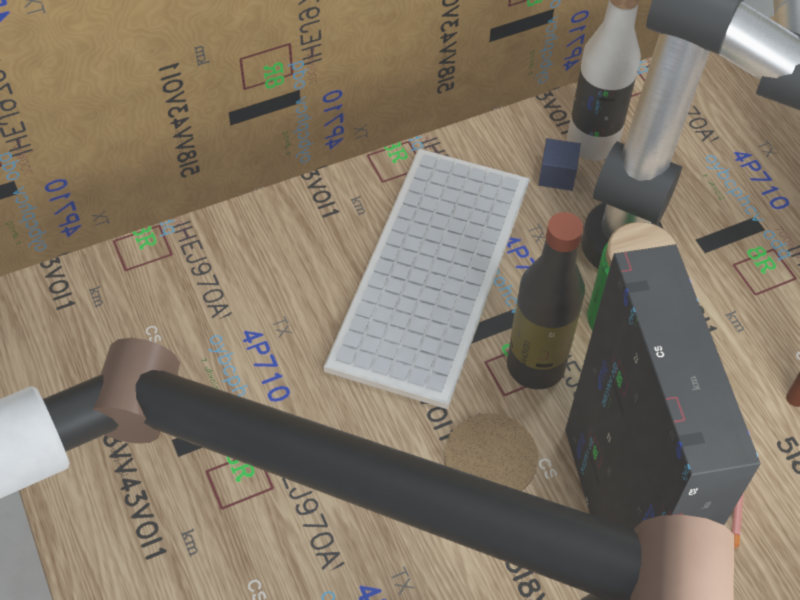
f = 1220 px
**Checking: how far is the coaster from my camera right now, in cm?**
117.5 centimetres

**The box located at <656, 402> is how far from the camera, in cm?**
89.5 centimetres

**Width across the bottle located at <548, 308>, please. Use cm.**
5.8 centimetres

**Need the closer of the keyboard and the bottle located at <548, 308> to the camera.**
the bottle

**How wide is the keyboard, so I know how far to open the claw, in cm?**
12.9 centimetres

